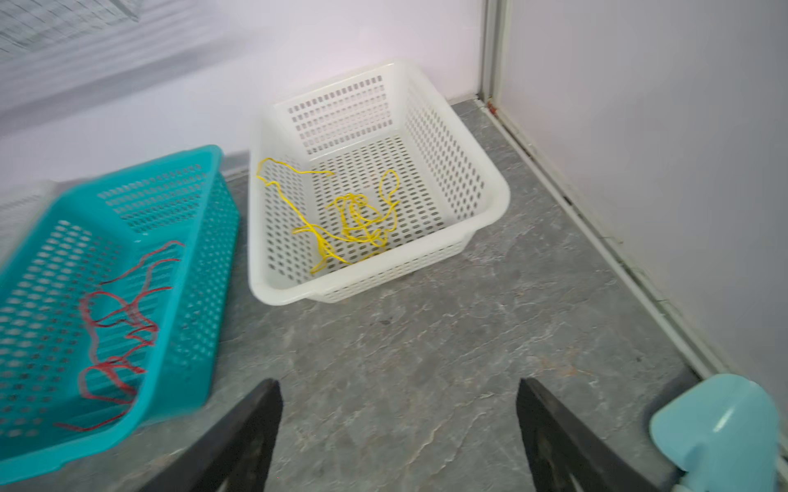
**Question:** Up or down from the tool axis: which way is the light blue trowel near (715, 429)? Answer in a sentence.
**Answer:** To aim directly at the light blue trowel near (715, 429), the end effector must shift, in its own frame, down.

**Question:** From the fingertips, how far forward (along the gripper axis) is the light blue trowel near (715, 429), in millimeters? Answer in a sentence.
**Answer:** Along the gripper's pointing direction, the light blue trowel near (715, 429) lies ahead of the fingertips by 66 mm.

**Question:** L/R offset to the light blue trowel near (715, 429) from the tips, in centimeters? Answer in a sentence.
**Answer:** For the fingers to line up with the light blue trowel near (715, 429), the hand should shift 25.1 cm right.

